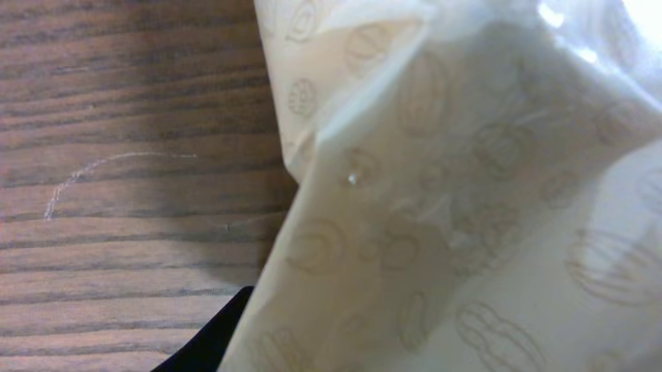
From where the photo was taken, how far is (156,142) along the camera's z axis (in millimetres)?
90

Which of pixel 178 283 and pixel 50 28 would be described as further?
pixel 178 283

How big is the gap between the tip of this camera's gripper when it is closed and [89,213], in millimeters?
75

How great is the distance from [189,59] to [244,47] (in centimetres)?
1.4

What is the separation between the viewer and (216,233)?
9.9 cm

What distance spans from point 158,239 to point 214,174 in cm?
2.8

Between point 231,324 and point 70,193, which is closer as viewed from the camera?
point 231,324

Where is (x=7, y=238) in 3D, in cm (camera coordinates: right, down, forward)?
(-9.9, 1.6, 10.1)

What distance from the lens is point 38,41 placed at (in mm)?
82

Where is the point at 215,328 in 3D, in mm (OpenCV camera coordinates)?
(-25, 30, 71)

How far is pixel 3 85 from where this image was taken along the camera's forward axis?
3.39 inches

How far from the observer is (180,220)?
0.322 ft

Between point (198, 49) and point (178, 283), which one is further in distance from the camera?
point (178, 283)

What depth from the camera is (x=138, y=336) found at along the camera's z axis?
4.43 inches

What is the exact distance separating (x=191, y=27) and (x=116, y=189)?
0.165ft

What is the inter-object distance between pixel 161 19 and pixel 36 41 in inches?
1.28

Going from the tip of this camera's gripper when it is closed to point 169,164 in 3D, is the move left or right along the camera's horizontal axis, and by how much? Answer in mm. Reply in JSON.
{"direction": "left", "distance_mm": 45}

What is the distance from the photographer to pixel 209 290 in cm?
10.6

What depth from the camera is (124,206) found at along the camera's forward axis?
0.10 meters

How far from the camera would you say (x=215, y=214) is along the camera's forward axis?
9.7 cm

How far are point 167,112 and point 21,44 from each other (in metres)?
0.04

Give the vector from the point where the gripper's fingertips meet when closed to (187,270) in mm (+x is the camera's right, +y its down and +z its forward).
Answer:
(-44, -8, 8)

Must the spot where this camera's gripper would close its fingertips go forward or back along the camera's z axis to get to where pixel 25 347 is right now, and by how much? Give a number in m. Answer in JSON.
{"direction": "forward", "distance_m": 0.019}

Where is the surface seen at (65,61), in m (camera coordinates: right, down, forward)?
(-0.068, -0.032, 0.084)
